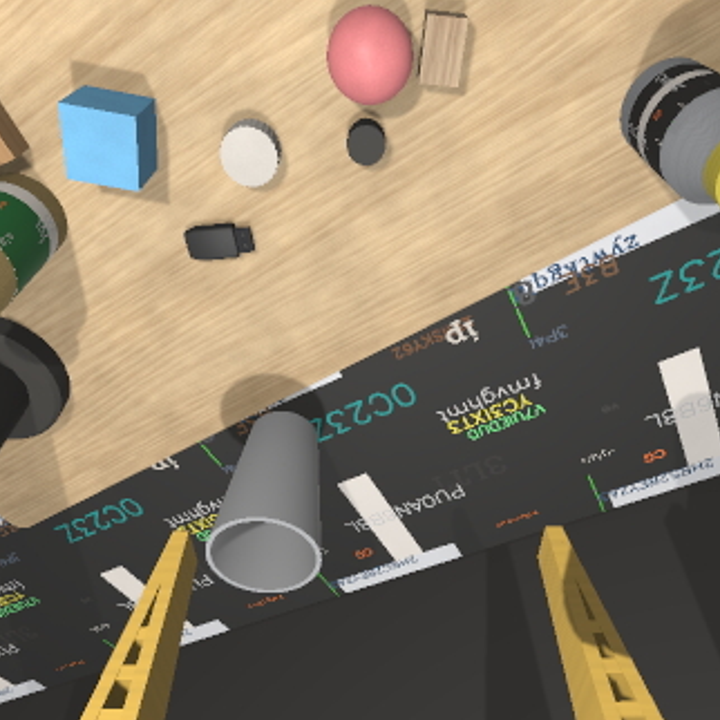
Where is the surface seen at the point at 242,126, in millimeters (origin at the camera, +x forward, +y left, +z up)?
(344, 58, 115)

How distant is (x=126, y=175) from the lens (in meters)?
0.337

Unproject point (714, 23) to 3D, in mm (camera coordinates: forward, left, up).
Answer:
(327, -167, 156)

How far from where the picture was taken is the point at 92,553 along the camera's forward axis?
1.803 feet

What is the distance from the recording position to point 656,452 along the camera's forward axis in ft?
1.552

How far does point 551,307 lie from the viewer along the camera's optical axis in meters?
0.411

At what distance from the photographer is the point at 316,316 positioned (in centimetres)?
41.7

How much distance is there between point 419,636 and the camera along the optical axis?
678mm

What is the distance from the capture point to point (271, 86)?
34.7cm

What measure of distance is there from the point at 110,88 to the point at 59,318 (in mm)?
147

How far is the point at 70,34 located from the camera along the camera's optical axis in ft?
1.106

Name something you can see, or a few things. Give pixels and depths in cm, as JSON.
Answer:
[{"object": "bottle", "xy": [709, 137], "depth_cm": 27.1}, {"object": "cube", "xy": [108, 137], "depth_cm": 32.7}, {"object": "plug", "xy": [218, 242], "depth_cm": 38.3}, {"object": "ball", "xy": [370, 54], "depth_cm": 30.1}, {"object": "block", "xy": [441, 48], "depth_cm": 32.1}, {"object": "cap", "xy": [365, 141], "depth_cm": 34.7}]
